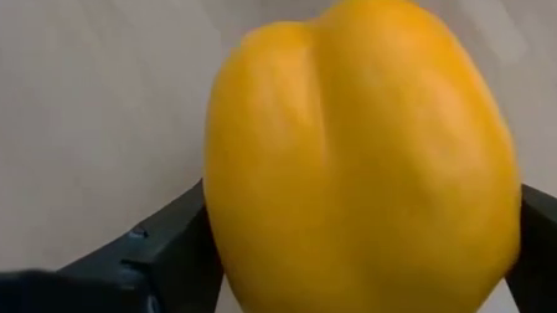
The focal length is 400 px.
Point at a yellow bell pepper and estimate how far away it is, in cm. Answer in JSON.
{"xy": [362, 185], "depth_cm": 6.8}
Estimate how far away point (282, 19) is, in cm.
14.3
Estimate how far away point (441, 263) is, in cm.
6.6
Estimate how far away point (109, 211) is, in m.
0.14
